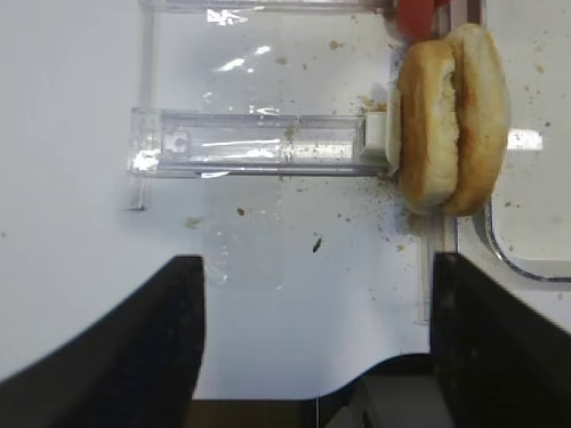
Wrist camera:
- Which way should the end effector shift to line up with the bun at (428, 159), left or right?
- Relative to the end effector, the bun at (428, 159) falls on the right.
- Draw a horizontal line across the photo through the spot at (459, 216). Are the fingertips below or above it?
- In the photo, the fingertips are below the spot at (459, 216).
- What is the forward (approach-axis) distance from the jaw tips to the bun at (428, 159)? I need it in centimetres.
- For the fingertips to be even with the bun at (428, 159), the arm must advance 12.8 cm.
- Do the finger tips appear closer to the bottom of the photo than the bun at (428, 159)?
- Yes.
